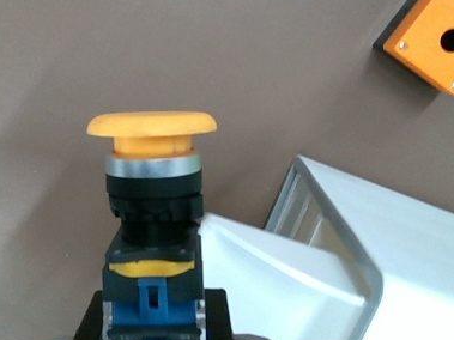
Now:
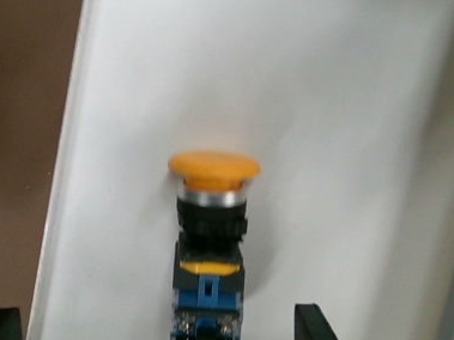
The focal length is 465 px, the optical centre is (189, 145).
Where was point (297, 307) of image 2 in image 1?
on the gripper
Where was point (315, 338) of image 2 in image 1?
on the gripper
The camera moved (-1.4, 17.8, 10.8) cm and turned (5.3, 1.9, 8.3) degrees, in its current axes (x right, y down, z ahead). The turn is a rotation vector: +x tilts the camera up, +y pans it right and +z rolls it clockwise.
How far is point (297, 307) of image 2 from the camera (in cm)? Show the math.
Match in image 1: it moves with the camera, so can't triangulate
Depth by eye ≈ 14.6 cm
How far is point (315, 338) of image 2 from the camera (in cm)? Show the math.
Match in image 1: it moves with the camera, so can't triangulate
Depth by eye ≈ 12.6 cm
